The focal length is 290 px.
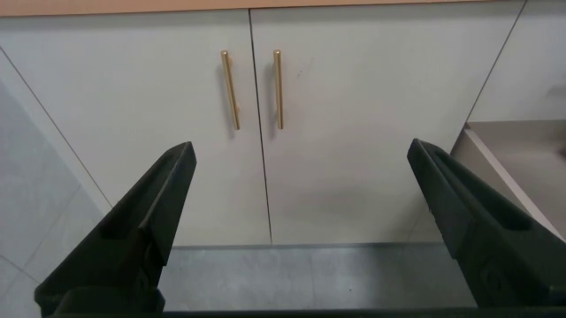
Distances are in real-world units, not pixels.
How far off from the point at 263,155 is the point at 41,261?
464 millimetres

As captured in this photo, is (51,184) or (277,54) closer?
(277,54)

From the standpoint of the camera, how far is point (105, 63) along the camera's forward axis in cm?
45.0

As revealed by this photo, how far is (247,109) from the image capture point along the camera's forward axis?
1.691 feet

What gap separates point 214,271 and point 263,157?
46.5 centimetres

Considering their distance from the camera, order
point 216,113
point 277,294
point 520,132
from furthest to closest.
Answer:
point 277,294 → point 520,132 → point 216,113

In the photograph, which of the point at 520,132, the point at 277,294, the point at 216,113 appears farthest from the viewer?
the point at 277,294

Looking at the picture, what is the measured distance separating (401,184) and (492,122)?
215 mm

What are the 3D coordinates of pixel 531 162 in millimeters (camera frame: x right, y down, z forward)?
(591, 2, 672)

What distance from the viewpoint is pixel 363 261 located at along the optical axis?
34.79 inches

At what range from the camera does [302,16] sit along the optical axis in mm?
406

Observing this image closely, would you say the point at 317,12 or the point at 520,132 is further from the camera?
the point at 520,132

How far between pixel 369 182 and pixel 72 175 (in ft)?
2.13

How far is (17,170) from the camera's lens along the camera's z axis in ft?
1.63

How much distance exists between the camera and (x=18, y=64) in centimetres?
45.2

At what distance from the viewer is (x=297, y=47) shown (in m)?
0.44

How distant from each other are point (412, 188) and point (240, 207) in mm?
410

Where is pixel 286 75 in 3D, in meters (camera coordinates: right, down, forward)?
(0.009, -0.141, 0.472)

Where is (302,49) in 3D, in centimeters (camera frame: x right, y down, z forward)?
(3.2, -17.3, 44.1)

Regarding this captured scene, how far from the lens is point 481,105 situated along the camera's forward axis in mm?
523

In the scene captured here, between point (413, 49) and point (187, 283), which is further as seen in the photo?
point (187, 283)

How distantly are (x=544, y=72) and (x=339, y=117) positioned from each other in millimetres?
346

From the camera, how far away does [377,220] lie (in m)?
0.76
